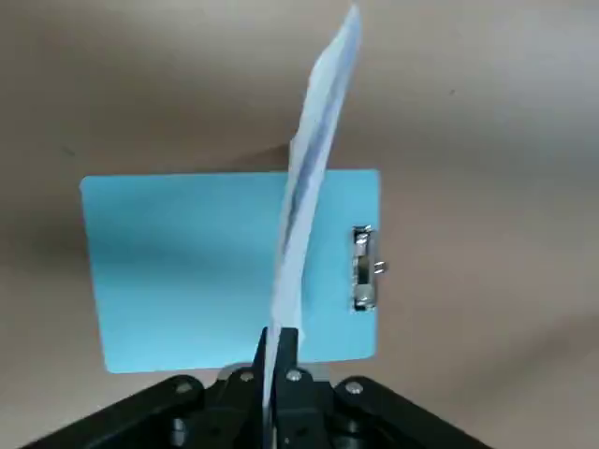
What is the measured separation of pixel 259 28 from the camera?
351mm

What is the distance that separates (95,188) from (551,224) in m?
0.506

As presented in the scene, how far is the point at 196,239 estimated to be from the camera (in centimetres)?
38.5

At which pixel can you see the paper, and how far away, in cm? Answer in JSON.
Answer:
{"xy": [309, 186], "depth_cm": 11.1}

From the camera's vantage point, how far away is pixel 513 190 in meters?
0.409

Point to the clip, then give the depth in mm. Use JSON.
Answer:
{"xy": [362, 267], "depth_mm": 408}

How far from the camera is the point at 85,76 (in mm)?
344

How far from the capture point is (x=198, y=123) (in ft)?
1.191

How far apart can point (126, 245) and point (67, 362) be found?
0.153 meters

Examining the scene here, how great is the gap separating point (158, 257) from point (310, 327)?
0.185 meters

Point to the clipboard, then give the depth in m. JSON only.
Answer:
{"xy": [188, 261], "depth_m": 0.389}

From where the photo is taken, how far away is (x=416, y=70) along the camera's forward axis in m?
0.373

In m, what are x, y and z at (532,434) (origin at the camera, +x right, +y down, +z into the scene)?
(0.308, 0.273, 0.480)

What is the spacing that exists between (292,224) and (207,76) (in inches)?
11.78

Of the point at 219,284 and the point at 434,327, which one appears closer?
the point at 219,284

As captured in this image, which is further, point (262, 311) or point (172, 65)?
point (262, 311)

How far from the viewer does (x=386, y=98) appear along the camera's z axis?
37.6cm

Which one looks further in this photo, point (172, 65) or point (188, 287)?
point (188, 287)

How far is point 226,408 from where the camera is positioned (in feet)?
0.280

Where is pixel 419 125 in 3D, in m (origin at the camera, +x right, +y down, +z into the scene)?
(0.126, -0.110, 0.384)
